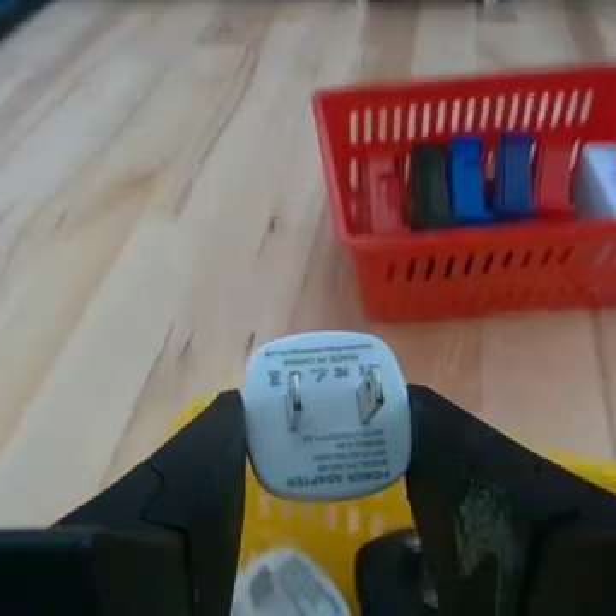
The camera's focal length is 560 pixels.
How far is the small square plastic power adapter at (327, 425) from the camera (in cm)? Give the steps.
Physical size ≈ 3.0 cm
Edges: (318, 332), (336, 501)
Apparent size = √((336 − 318)² + (501 − 332)²) = 170 px
Distance from the camera = focal length × physical size ÷ apparent size = 560 × 3.0 ÷ 170 = 9.9 cm
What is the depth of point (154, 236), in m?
0.288
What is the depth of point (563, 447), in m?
0.193
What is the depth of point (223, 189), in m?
0.312
